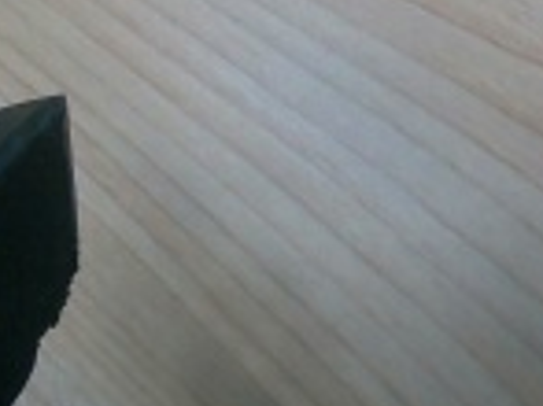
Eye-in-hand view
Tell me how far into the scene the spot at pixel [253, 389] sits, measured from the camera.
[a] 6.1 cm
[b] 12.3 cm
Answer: [b] 12.3 cm
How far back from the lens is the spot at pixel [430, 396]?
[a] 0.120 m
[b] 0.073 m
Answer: [a] 0.120 m
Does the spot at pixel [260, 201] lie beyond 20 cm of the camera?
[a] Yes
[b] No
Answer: [b] No
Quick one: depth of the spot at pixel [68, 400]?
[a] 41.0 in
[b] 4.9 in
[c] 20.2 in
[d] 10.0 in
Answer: [b] 4.9 in
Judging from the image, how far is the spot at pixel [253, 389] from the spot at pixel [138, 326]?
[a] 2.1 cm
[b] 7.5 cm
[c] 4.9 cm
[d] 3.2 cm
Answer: [a] 2.1 cm
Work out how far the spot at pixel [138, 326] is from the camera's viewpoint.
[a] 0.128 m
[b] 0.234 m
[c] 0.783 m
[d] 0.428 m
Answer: [a] 0.128 m
